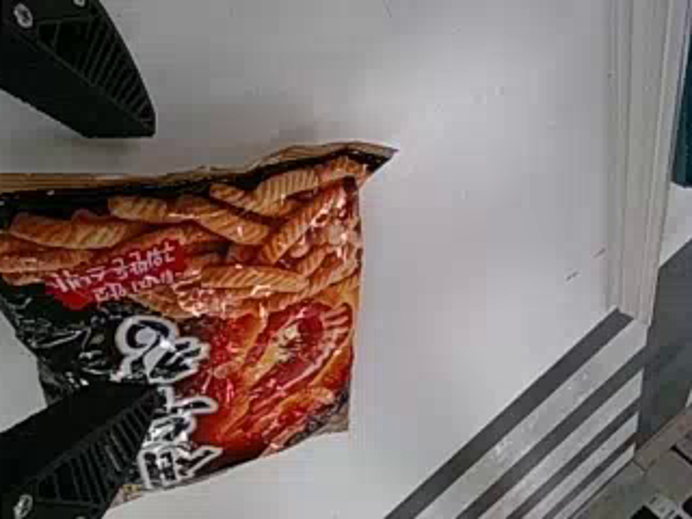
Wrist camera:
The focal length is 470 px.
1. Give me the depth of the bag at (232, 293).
20.0 centimeters
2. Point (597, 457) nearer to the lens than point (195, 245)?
No
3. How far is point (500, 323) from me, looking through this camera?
44.2 centimeters
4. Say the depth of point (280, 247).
19.7 centimeters
